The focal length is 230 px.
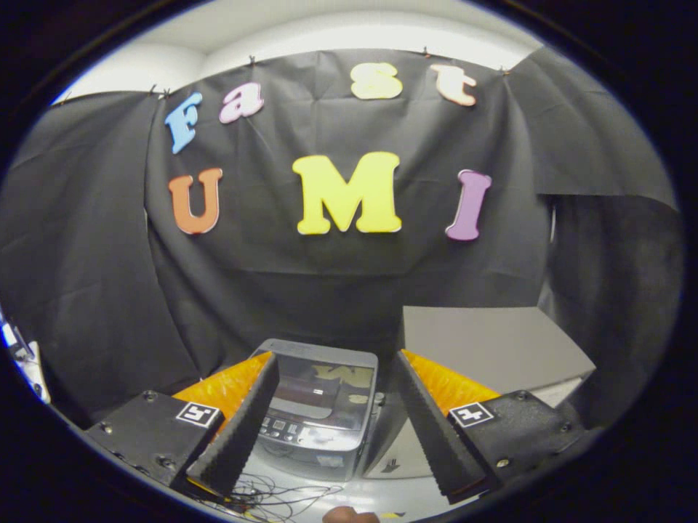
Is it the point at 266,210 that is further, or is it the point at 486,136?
the point at 266,210

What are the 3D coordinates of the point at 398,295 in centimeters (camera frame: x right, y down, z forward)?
(10.0, 7.8, 46.6)

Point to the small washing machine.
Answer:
(320,410)

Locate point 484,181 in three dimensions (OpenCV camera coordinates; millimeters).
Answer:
(252, -170, 356)

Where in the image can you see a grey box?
(486, 345)

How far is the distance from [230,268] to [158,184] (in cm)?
36.6

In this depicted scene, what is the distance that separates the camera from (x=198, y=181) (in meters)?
0.447

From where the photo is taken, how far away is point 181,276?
1.885ft

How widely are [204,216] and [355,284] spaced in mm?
401

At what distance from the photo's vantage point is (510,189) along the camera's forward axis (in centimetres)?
34.9

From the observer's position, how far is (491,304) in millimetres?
437

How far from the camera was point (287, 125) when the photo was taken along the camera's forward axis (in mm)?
366

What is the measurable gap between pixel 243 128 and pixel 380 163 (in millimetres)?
300

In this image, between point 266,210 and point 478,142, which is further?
point 266,210

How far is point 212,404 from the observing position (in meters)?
0.070

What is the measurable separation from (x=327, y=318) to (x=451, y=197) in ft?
1.269

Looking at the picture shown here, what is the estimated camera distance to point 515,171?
0.332 m

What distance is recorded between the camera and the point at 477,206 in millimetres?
378
